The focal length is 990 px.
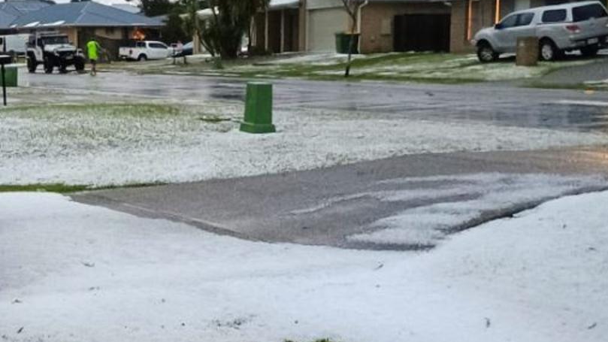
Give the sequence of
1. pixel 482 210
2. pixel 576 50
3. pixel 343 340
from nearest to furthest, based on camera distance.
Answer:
pixel 343 340
pixel 482 210
pixel 576 50

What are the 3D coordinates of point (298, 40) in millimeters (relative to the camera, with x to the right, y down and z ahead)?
(-322, -7775, 59284)

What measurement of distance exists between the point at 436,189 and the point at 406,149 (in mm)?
2879

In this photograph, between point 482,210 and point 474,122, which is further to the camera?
point 474,122

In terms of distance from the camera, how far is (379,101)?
2215 centimetres

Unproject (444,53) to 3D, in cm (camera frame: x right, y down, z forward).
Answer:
(646, -540, 4611)

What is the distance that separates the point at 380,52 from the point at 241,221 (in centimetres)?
4439

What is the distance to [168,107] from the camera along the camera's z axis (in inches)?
759

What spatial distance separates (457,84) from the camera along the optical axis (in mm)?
30459

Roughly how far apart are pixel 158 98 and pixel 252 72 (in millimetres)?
19440

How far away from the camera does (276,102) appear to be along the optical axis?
857 inches

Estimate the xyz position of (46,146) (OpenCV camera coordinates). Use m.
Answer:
(-3.45, -0.32, 13.05)

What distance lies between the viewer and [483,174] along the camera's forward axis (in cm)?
990

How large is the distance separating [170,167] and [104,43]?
2656 inches

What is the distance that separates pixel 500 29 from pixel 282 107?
19718mm

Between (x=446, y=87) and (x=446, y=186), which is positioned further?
(x=446, y=87)

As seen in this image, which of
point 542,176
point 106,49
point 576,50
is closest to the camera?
point 542,176

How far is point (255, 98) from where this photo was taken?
542 inches

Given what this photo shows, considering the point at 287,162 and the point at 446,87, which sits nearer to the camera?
the point at 287,162

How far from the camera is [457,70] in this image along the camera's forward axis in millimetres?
36302

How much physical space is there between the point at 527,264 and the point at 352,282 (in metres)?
1.02

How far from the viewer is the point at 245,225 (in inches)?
320

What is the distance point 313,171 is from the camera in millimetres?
10560
